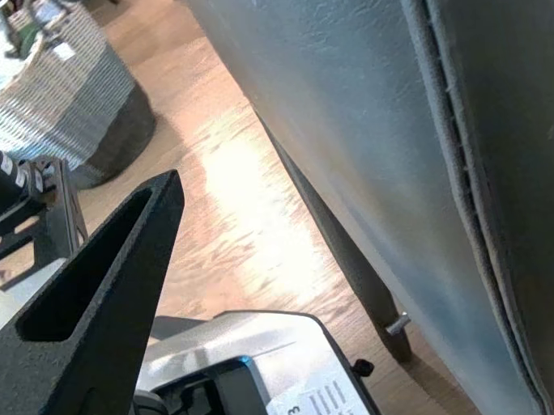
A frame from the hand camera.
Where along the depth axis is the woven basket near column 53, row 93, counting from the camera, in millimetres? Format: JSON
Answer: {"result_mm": 1237}
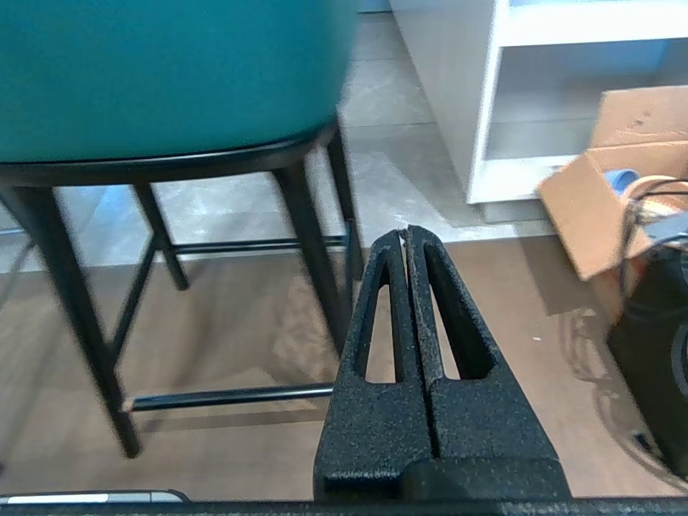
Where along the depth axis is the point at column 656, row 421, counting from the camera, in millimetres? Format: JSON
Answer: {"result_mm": 709}
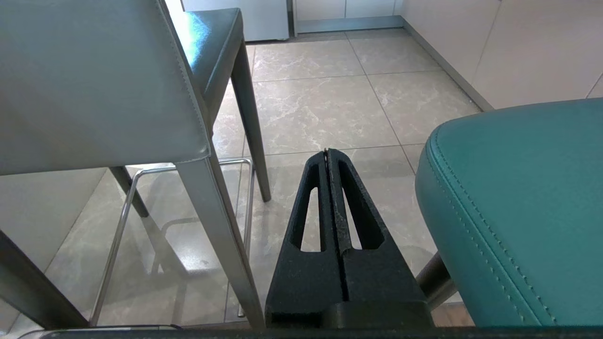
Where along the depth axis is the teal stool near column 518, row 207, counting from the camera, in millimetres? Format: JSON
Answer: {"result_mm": 169}
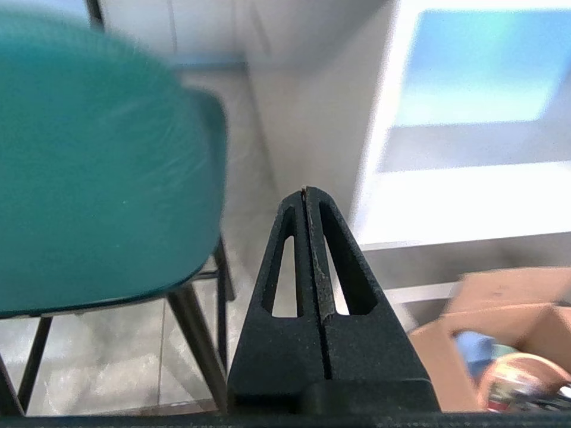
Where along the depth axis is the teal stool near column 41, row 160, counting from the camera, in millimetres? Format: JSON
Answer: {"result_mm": 248}
